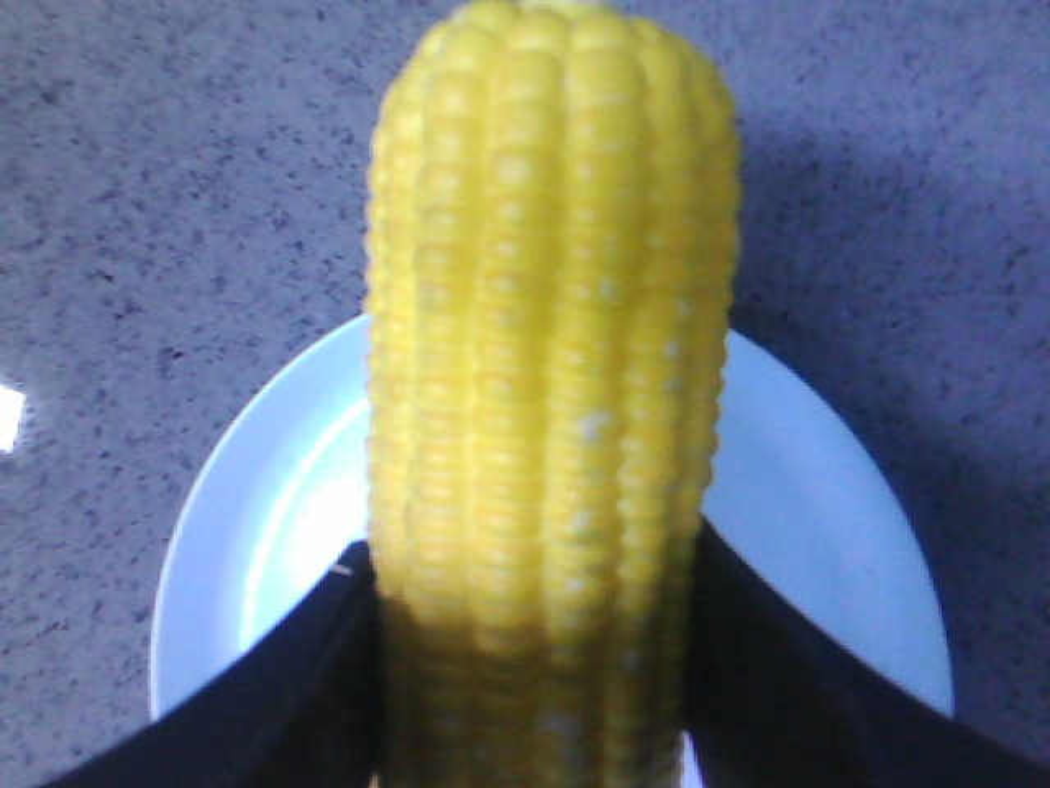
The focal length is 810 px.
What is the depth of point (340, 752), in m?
0.066
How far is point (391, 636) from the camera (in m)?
0.086
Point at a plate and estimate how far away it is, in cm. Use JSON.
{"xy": [799, 499], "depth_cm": 18.9}
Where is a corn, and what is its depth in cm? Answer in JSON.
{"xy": [555, 187], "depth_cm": 8.3}
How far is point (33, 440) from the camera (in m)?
0.239
